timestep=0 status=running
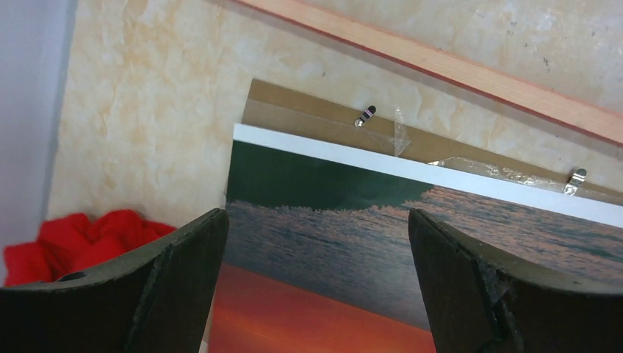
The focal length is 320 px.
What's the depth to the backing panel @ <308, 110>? 29.8 centimetres
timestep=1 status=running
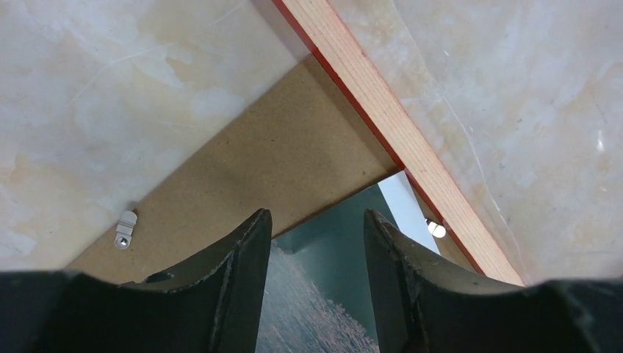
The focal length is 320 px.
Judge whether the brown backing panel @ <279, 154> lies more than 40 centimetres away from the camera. No
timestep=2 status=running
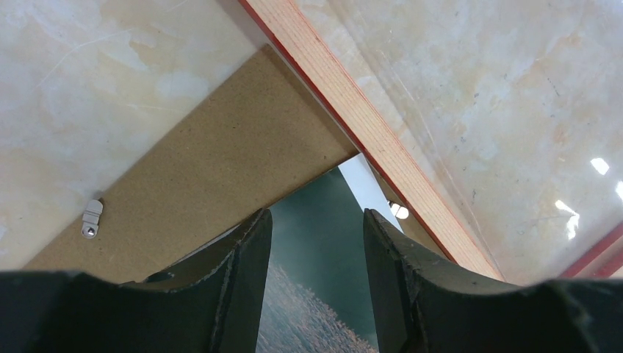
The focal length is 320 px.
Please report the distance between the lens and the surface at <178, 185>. 17.5 centimetres
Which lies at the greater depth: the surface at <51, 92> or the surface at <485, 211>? The surface at <485, 211>
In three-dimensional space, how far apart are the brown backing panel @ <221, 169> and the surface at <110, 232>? 7.0 centimetres
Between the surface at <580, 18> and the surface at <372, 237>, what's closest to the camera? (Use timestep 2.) The surface at <372, 237>
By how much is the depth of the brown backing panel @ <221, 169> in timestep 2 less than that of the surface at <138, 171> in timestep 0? 18.7 centimetres
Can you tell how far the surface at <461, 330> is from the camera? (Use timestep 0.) 9.5 centimetres
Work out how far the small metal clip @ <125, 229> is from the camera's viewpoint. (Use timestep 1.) 16.6 centimetres
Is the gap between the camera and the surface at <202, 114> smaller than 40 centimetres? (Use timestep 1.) Yes
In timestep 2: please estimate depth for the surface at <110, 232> 17.4 centimetres
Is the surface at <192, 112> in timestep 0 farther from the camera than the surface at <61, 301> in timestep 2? Yes
